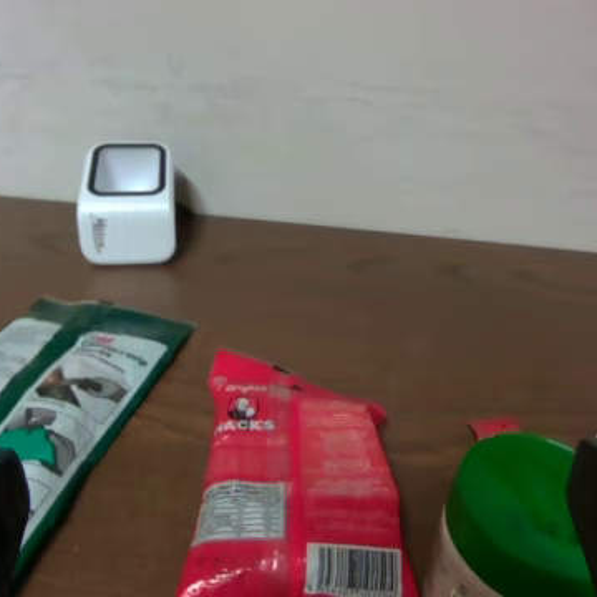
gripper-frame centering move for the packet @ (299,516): right: 0.4 cm; down: 12.2 cm
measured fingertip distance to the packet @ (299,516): 16.3 cm
